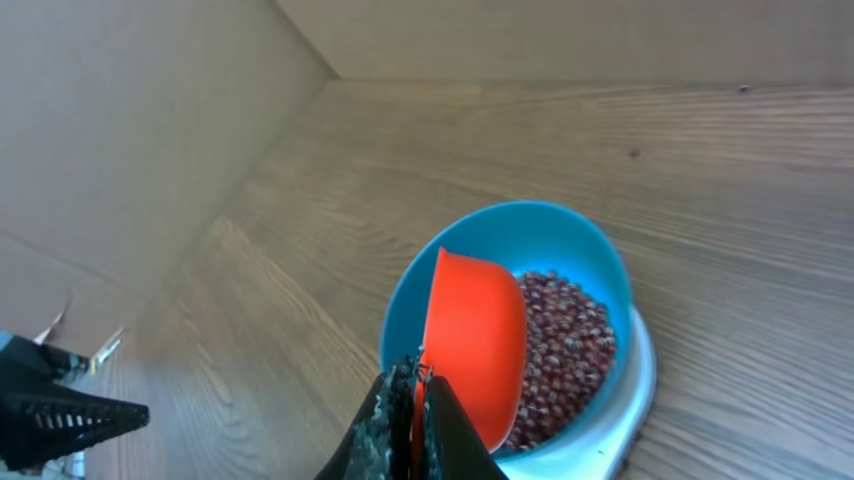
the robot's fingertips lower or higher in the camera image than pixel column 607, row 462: higher
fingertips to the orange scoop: 2.4 centimetres
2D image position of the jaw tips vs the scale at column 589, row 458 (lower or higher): higher
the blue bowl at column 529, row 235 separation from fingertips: 23.6 centimetres
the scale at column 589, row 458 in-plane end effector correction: right 10.1 centimetres, down 16.2 centimetres
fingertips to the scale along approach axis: 11.3 centimetres
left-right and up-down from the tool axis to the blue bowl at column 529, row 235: right 7.5 centimetres, down 5.8 centimetres
